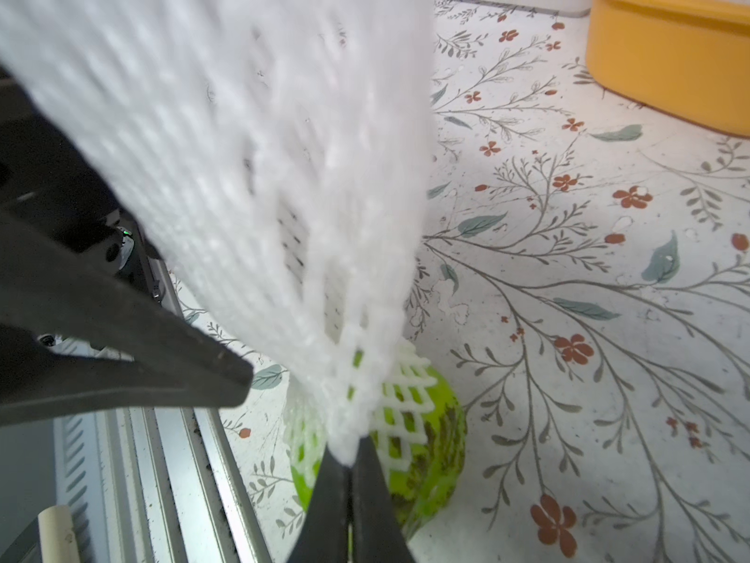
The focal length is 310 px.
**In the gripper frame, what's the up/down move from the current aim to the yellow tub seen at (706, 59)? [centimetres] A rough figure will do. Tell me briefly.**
The yellow tub is 11 cm up.

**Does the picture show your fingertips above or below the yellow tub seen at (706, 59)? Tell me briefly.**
In the picture, the fingertips are below the yellow tub seen at (706, 59).

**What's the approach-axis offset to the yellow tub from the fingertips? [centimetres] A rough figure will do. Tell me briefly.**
Still 13 cm.

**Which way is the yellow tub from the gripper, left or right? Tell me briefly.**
Pretty sure it's right.

